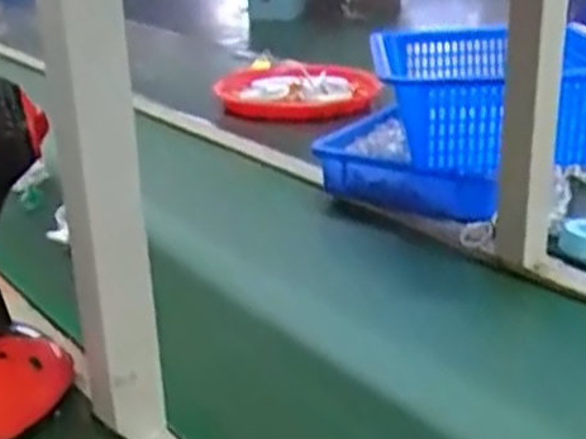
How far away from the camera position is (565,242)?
841mm

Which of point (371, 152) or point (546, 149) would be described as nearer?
point (546, 149)

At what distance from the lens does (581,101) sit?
81.4 cm

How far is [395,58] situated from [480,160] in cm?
28.6

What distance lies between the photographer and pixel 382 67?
92.0cm

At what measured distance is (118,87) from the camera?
49.3 centimetres

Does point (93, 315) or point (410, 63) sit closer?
point (93, 315)

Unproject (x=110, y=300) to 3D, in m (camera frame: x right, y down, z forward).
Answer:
(-0.119, 0.053, 0.559)

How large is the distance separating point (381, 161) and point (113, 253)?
0.513 m

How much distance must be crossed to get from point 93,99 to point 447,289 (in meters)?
0.546

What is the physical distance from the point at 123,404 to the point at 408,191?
471 millimetres

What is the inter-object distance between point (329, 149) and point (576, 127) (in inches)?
11.82

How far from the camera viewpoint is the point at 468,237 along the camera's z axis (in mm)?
889

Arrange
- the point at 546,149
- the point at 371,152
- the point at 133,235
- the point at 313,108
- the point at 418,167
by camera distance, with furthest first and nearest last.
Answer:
1. the point at 313,108
2. the point at 371,152
3. the point at 418,167
4. the point at 546,149
5. the point at 133,235

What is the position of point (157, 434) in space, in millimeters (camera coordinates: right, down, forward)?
(-95, 152, 602)

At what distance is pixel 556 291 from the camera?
0.852 meters

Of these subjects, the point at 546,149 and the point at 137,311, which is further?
the point at 546,149

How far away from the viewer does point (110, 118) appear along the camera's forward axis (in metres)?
0.491

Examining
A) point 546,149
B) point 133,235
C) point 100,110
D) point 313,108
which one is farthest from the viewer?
point 313,108

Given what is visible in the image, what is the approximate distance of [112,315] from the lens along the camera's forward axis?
566 mm

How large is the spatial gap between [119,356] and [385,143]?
54.1 centimetres

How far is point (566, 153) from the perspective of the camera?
83.9cm

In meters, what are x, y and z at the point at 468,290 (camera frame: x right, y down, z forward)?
(0.190, 0.076, 0.908)
